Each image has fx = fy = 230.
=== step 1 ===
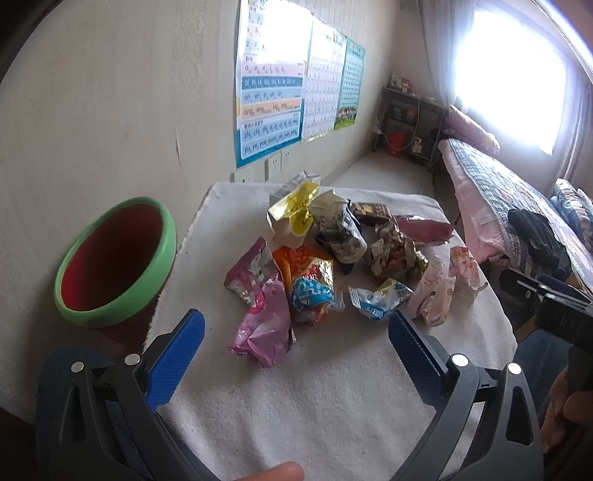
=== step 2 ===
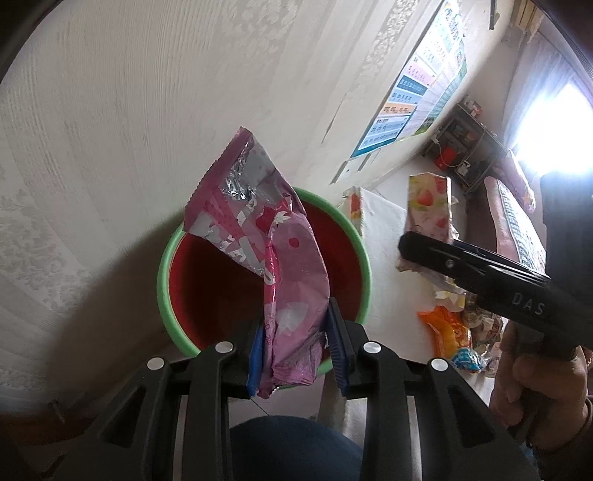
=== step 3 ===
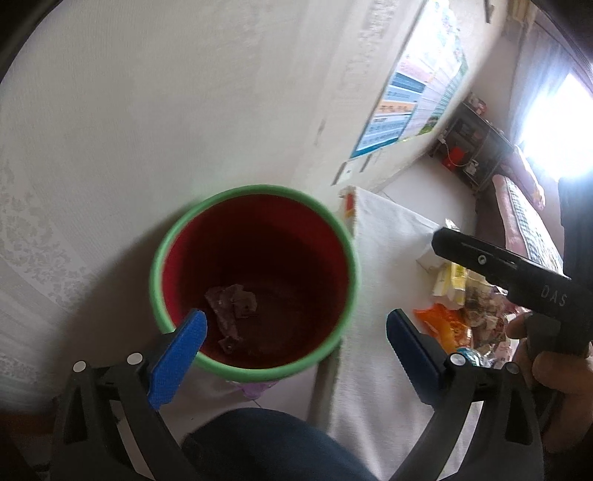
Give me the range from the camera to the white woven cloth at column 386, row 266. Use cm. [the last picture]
33.4 cm
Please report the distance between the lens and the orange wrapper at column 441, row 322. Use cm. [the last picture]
26.9 cm
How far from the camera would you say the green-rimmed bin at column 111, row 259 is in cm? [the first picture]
35.5 cm
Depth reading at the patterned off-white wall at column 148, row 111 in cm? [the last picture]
14.5 cm
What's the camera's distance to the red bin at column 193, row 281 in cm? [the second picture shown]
29.7 cm
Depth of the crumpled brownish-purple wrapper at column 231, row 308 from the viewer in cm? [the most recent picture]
39.3 cm
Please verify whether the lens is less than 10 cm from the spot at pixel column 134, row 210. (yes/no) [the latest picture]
no
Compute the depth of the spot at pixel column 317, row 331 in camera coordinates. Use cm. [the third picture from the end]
24.6 cm
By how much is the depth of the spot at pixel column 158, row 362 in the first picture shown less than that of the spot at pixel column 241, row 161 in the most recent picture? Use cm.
24.0 cm
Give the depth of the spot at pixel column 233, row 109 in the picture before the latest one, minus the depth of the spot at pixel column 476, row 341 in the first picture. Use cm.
-3.2 cm
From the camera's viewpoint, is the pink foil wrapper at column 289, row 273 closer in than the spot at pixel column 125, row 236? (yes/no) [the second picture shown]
yes
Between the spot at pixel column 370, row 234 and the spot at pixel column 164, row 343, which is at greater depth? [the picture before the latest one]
the spot at pixel column 164, row 343
